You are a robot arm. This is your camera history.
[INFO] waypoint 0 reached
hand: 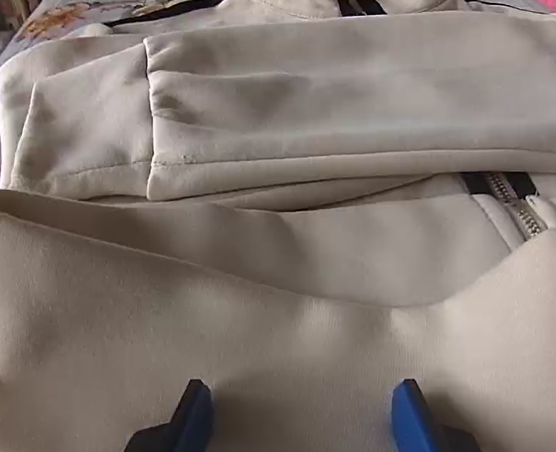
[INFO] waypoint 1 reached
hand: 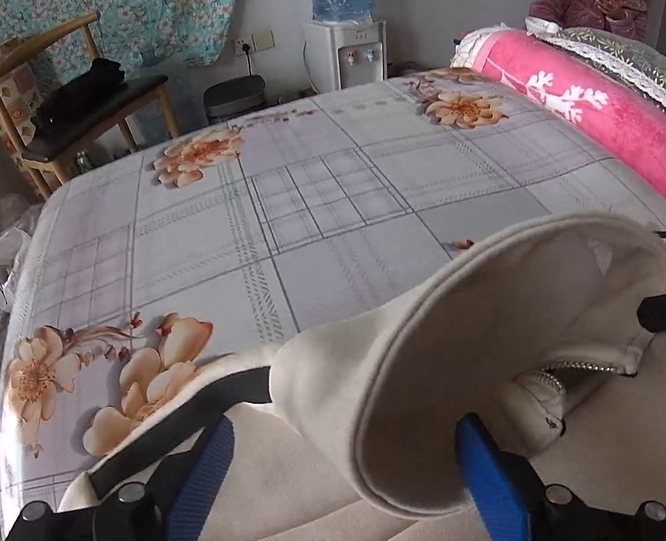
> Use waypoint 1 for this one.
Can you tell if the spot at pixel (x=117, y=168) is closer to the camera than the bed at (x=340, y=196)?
no
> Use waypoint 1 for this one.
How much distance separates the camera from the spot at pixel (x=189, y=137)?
14.6 inches
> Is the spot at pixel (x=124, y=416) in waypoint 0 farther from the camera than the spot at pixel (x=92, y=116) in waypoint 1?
no
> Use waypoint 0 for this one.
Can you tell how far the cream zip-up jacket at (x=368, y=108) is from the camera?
8.5 inches
